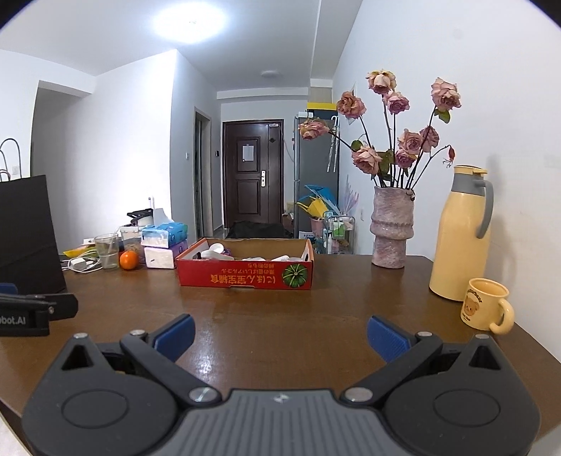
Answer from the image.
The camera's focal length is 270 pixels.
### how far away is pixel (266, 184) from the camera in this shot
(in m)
About 5.0 metres.

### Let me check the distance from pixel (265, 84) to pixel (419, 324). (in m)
Somewhere around 4.7 metres.

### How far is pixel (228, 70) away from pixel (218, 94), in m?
I'd say 1.0 metres.

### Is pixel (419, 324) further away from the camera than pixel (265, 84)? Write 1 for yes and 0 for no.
0

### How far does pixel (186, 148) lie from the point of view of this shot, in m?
It's roughly 3.3 metres from the lens.

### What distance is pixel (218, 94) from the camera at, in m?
Looks like 4.5 metres.

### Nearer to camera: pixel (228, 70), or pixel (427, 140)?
Looks like pixel (427, 140).

